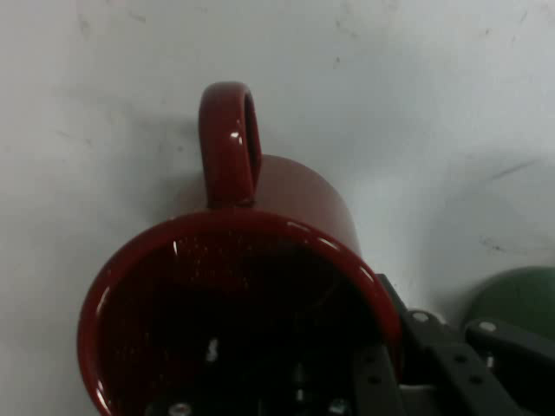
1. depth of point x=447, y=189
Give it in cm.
Close to 23.6 cm.
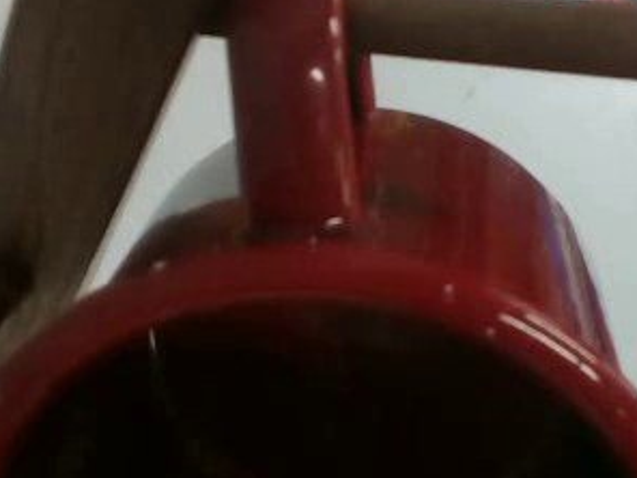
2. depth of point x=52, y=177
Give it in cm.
Close to 19.9 cm.
